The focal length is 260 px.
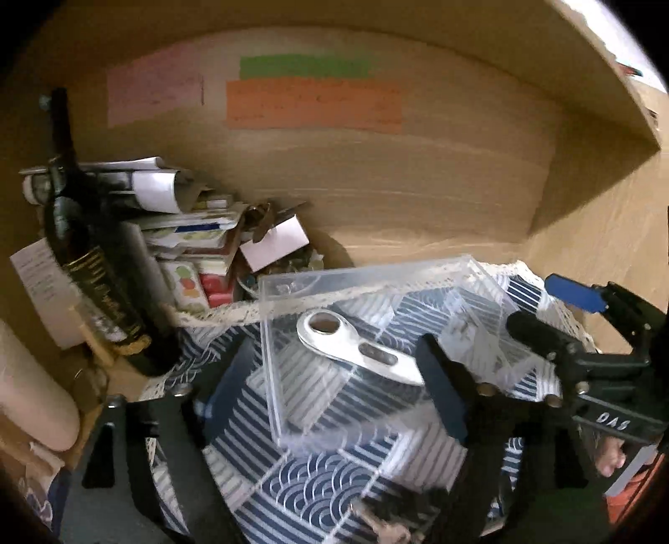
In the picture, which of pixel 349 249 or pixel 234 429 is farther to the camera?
pixel 349 249

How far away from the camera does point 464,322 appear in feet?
1.01

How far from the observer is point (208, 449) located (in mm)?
164

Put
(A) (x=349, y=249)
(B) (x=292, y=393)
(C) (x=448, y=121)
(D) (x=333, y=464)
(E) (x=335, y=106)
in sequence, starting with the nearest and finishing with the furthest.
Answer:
(D) (x=333, y=464) < (B) (x=292, y=393) < (E) (x=335, y=106) < (C) (x=448, y=121) < (A) (x=349, y=249)

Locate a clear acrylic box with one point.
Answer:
[301, 404]

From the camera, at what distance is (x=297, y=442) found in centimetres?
12.6

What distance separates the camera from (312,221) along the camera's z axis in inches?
13.58

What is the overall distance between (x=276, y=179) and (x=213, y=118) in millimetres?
113

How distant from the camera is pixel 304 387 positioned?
0.745 ft

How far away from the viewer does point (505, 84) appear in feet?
0.76

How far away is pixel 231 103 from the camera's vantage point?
230 millimetres

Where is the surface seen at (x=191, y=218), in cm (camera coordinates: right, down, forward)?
(-13.9, -5.0, 21.8)

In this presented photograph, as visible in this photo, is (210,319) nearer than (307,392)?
No

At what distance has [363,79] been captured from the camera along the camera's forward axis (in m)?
0.23

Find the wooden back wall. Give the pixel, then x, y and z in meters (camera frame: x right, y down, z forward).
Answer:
[418, 168], at (0.113, -0.138, 0.313)

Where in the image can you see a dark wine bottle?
(88, 260)

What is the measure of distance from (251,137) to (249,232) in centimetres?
11.6

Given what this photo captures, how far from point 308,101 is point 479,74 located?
236mm

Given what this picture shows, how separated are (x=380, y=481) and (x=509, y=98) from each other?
486 millimetres

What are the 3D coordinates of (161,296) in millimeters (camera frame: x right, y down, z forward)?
(-182, 27, 225)

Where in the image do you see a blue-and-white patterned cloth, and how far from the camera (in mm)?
[318, 477], 158 mm
